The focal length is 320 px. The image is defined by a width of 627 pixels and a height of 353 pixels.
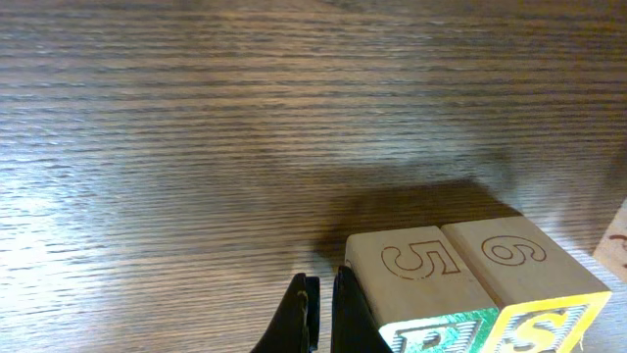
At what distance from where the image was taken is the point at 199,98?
0.070 meters

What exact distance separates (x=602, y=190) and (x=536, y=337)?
56 millimetres

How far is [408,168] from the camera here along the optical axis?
88 mm

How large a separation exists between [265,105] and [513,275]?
0.078 m

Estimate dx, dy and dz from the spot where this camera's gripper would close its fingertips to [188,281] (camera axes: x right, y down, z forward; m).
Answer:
(-0.038, -0.002, 0.002)

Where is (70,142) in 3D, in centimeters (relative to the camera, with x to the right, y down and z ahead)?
(-5.5, -0.8, 7.1)

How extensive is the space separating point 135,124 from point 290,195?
1.61 inches

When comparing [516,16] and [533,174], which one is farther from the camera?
[533,174]

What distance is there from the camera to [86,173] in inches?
2.94

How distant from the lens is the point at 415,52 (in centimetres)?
7.2

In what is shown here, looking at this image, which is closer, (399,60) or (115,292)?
(399,60)

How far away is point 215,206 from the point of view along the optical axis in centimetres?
8.5

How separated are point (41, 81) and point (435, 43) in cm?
8.4

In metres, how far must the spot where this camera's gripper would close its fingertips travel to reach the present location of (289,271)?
0.010

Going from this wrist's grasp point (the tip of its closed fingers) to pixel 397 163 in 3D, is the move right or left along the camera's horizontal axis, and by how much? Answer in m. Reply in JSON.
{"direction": "right", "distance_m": 0.023}

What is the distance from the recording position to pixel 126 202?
3.16 inches

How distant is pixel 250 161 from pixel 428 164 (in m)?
0.049

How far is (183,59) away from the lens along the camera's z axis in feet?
0.215

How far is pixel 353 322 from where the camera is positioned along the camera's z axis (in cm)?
6.9

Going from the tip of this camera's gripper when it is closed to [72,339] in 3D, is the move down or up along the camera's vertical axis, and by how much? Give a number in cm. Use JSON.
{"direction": "down", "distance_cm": 1.9}

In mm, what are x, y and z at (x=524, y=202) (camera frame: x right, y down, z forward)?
(68, 8, 102)

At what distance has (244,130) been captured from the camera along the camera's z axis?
76 millimetres

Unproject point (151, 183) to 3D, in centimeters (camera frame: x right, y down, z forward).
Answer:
(-4.1, 0.2, 7.9)

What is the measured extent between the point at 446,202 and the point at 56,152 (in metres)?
0.103

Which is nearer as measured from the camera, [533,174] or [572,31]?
[572,31]
